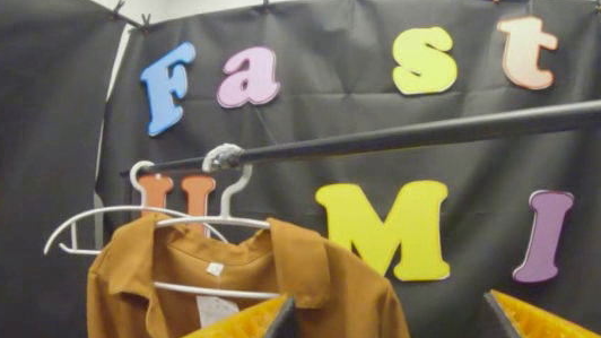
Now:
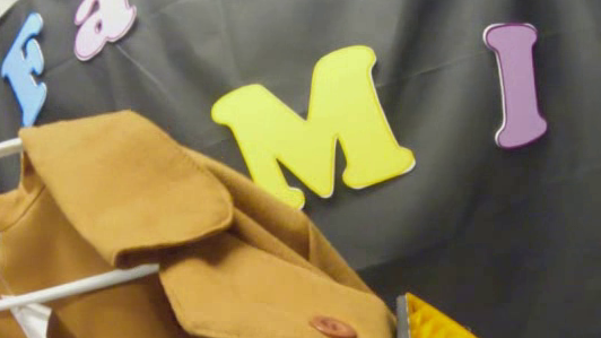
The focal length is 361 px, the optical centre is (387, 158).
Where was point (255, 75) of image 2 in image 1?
[357, 177]
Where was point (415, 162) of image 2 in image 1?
[449, 274]
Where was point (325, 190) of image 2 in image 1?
[377, 275]
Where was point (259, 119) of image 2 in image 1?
[349, 210]
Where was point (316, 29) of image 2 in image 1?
[411, 158]
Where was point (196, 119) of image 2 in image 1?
[301, 191]
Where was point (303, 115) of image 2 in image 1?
[382, 219]
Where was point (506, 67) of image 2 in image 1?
[540, 224]
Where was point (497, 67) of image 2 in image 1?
[533, 223]
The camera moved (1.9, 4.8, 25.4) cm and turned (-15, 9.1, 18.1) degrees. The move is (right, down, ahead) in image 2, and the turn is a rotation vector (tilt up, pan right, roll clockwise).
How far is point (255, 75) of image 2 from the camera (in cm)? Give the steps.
Match in image 1: (357, 177)
Lens distortion: too large to triangulate
Depth ≈ 67.2 cm
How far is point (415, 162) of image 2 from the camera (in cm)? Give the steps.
Match in image 1: (449, 274)
Lens distortion: too large to triangulate
Depth ≈ 69.6 cm
